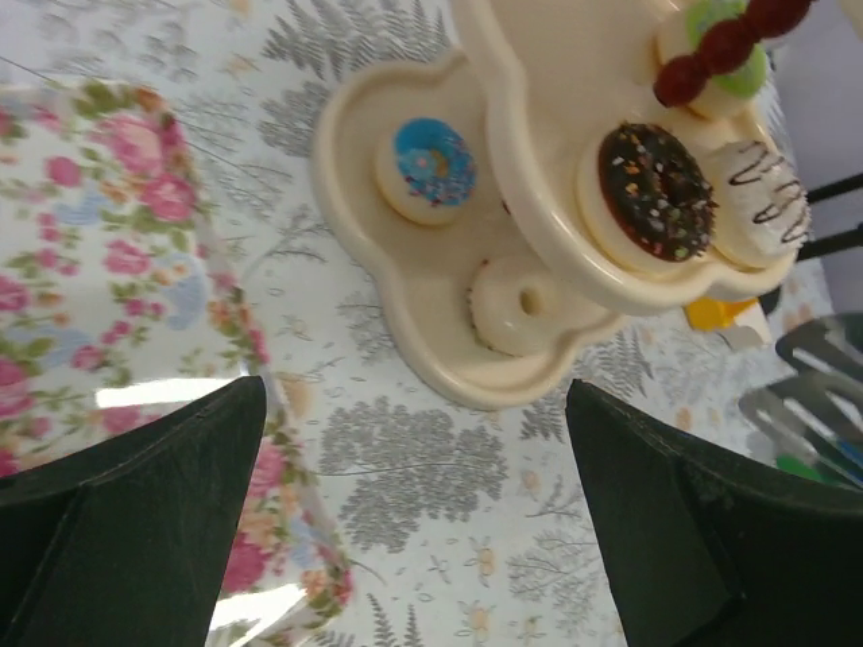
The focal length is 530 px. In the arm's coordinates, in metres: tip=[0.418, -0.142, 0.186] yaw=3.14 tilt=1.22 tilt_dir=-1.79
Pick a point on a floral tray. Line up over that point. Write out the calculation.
Floral tray: at (127, 322)
Going straight down, the gripper lands at: (273, 431)
Offset right in the image ≈ -0.074 m
Offset up in the image ≈ 0.049 m
Image right, in the arm's axes = (cos(yaw), sin(yaw)) = (cos(3.14), sin(3.14)) = (-1.000, 0.002)
Image up, in the arm's axes = (-sin(yaw), cos(yaw)) = (-0.002, -1.000)
Move = offset right * image right + offset up * image up = -0.074 * (-1.000, 0.002) + 0.049 * (-0.002, -1.000) = (0.074, -0.049) m
Target = tip + move = (0.418, -0.142) + (0.074, -0.049) = (0.492, -0.191) m
Distance to move = sqrt(0.074^2 + (-0.049)^2) = 0.089 m
Lined up before moving (within 0.02 m)? 0.089 >= 0.02, so no
